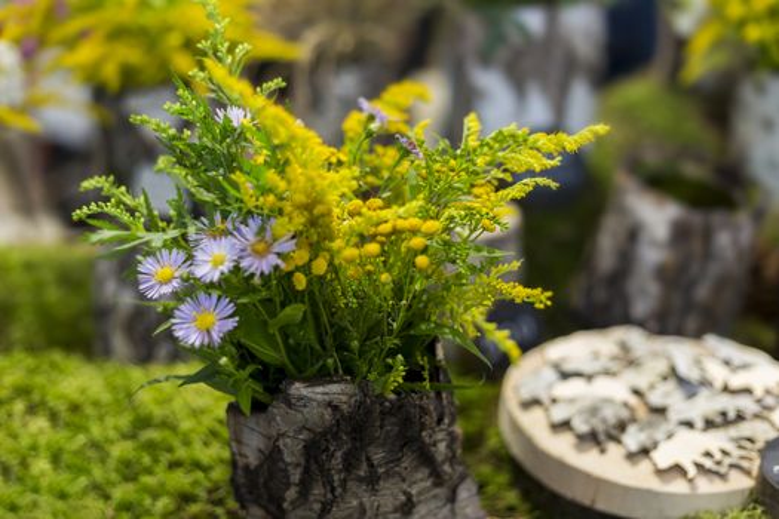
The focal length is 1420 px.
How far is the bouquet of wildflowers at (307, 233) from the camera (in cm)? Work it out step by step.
Edges: (73, 213), (518, 350)
True size ≈ 22.1 cm
Apparent size = √((518 - 73)² + (350 - 213)²) = 466 px
Distance from the camera = focal length · true size / apparent size = 1420 · 22.1 / 466 = 67.3 cm
